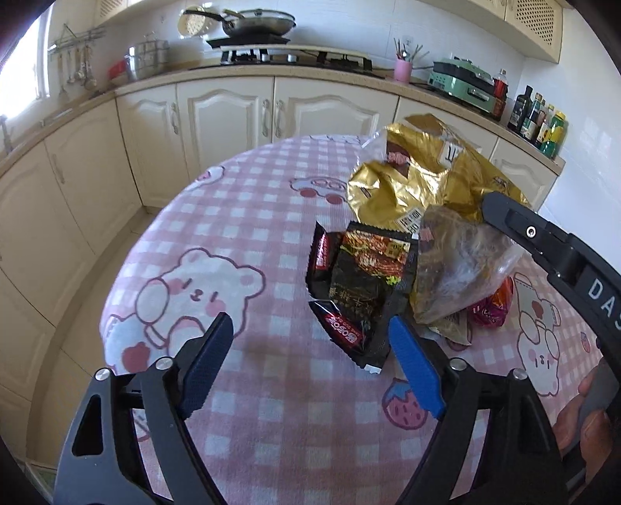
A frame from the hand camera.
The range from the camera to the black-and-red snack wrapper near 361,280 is 131 millimetres.
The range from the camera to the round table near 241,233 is 178 millimetres.
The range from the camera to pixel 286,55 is 698 millimetres.
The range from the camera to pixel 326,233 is 158 millimetres.
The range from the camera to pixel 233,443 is 82 millimetres.
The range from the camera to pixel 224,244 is 168 millimetres.
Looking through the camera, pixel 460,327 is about 137 millimetres away.
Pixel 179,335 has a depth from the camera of 117 millimetres.
